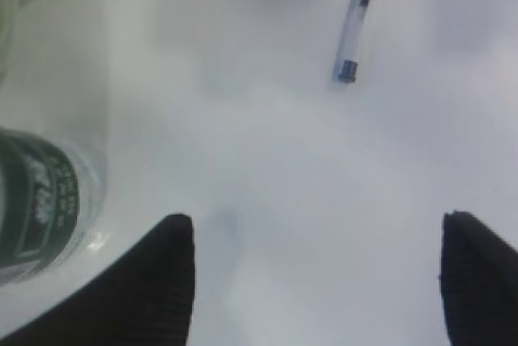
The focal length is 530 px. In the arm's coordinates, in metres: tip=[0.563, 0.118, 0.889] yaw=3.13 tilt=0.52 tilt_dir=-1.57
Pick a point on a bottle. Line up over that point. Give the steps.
Bottle: pixel (30, 195)
Where the gripper would land: (315, 221)
Offset right in the image ≈ -0.093 m
Offset up in the image ≈ 0.012 m
Image right, in the arm's axes = (cos(yaw), sin(yaw)) = (cos(3.13), sin(3.13)) = (-1.000, 0.012)
Image up, in the arm's axes = (-sin(yaw), cos(yaw)) = (-0.012, -1.000)
Move = offset right · image right + offset up · image up = -0.093 · (-1.000, 0.012) + 0.012 · (-0.012, -1.000) = (0.093, -0.013) m
Target = tip + move = (0.563, 0.118) + (0.093, -0.013) = (0.656, 0.105) m
Length of the move = √(0.093² + (-0.013)²) = 0.094 m
Lined up already (within 0.02 m)? 0.094 ≥ 0.02, so no
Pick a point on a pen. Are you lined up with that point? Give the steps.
Pen: pixel (351, 30)
Where the gripper would land: (315, 221)
Offset right in the image ≈ 0.017 m
Offset up in the image ≈ 0.089 m
Image right, in the arm's axes = (cos(yaw), sin(yaw)) = (cos(3.13), sin(3.13)) = (-1.000, 0.012)
Image up, in the arm's axes = (-sin(yaw), cos(yaw)) = (-0.012, -1.000)
Move = offset right · image right + offset up · image up = 0.017 · (-1.000, 0.012) + 0.089 · (-0.012, -1.000) = (-0.018, -0.089) m
Target = tip + move = (0.563, 0.118) + (-0.018, -0.089) = (0.545, 0.029) m
Length of the move = √((-0.018)² + (-0.089)²) = 0.091 m
Lined up (within 0.02 m)? 0.091 ≥ 0.02, so no
